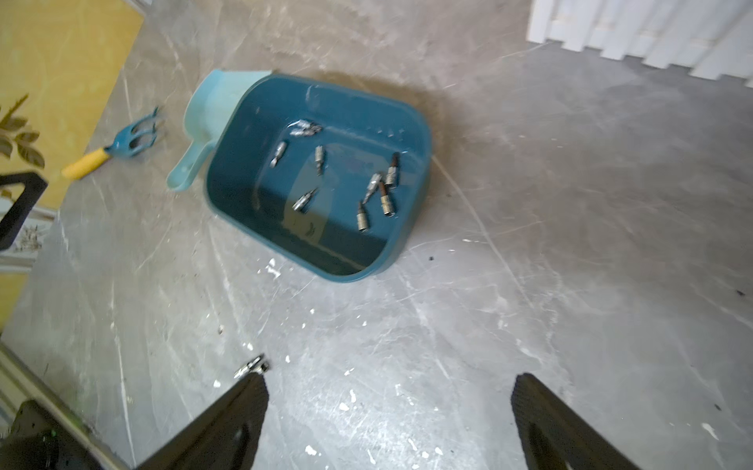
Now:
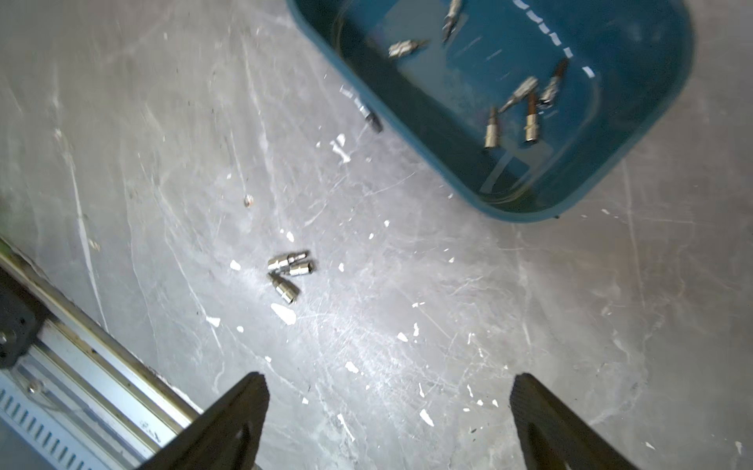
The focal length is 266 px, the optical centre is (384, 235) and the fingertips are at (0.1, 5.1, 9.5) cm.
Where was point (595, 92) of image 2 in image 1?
[420, 163]
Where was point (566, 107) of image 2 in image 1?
[405, 181]
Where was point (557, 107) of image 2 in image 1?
[400, 184]
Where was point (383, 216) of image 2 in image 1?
[309, 306]
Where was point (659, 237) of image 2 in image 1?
[518, 243]
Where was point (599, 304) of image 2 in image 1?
[493, 319]
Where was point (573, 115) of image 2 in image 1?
[410, 184]
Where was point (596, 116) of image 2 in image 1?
[422, 177]
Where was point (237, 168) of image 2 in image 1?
[212, 308]
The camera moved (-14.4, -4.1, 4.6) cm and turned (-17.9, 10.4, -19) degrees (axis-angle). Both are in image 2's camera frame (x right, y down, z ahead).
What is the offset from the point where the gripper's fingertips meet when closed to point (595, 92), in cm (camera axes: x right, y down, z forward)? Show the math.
Same point in image 1: (420, 163)
Lens distortion: small
Without the rotation = (420, 163) rotated by (17.9, -10.4, 19) degrees = (413, 76)
Shift in x = 413 - 595 = -182 px
Pixels from centre = 413 - 384 = 29 px
Depth = (focal length * move right - pixels from centre * move ahead) / shift = (266 * (-14.4) - 29 * 4.6) / (-182) = (-3830.4 - 133.4) / (-182) = -3963.8 / (-182) = 21.8 cm
Right of the camera ≈ 17.3 cm
Down from the camera ≈ -11.0 cm
From the fingertips = (right, down, depth) - fingertips = (17.3, -11.0, 21.8) - (0.1, 5.1, 9.5) = (17.2, -16.1, 12.3) cm
Between the fingers? no
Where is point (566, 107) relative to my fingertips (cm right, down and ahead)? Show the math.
Same point in image 1: (405, 181)
Lens distortion: small
Without the rotation = (405, 181) rotated by (17.9, -10.4, 19) degrees = (390, 90)
Shift in x = 390 - 566 = -176 px
Pixels from centre = 390 - 384 = 6 px
Depth = (focal length * move right - pixels from centre * move ahead) / shift = (266 * (-14.4) - 6 * 4.6) / (-176) = (-3830.4 - 27.6) / (-176) = -3858 / (-176) = 21.9 cm
Right of the camera ≈ 14.9 cm
Down from the camera ≈ -9.9 cm
From the fingertips = (right, down, depth) - fingertips = (14.9, -9.9, 21.9) - (0.1, 5.1, 9.5) = (14.8, -15.0, 12.4) cm
Between the fingers? no
